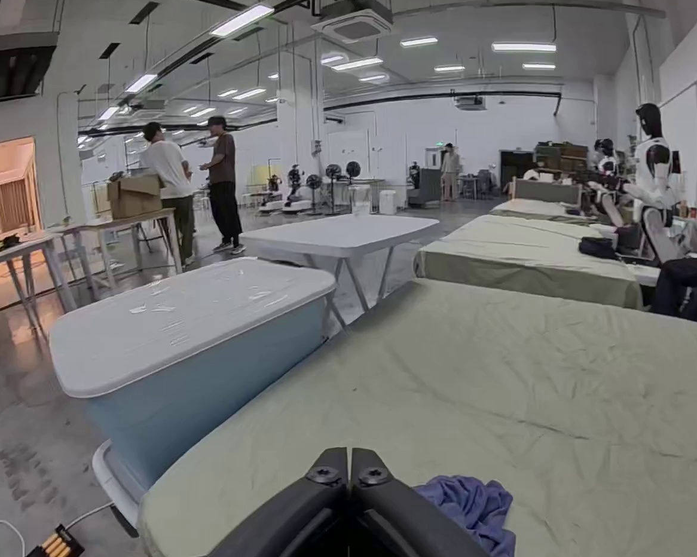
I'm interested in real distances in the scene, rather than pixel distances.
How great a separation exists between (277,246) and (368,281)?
360 millimetres

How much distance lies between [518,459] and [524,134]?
940.0 cm

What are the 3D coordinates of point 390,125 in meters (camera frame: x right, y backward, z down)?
(1.083, -8.442, -4.084)

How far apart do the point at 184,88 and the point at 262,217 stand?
486.2 cm

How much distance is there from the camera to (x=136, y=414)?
0.435 metres

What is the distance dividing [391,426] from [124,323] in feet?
1.777

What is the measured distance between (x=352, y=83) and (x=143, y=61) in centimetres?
542.0

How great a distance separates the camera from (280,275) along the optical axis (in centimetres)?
81.3

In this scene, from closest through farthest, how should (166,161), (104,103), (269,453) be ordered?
(269,453) < (166,161) < (104,103)

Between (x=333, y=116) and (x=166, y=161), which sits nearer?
(x=166, y=161)

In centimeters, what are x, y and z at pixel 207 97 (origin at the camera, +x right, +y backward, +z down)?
(-397.0, -830.3, -519.0)

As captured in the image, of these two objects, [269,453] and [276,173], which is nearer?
[269,453]

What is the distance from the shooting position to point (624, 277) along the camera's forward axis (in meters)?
1.260

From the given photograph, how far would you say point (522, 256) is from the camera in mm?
1572

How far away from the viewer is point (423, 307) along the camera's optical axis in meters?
0.999

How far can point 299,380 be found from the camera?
2.179 ft

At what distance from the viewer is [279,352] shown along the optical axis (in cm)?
67.1

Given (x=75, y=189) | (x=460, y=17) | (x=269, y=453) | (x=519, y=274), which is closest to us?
(x=269, y=453)

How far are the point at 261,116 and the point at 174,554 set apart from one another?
9.957 m

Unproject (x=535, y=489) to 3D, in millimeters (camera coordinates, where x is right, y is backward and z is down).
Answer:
(267, -371, 295)

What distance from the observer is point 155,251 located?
14.414 ft

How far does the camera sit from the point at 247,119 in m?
8.769

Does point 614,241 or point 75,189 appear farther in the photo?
point 75,189
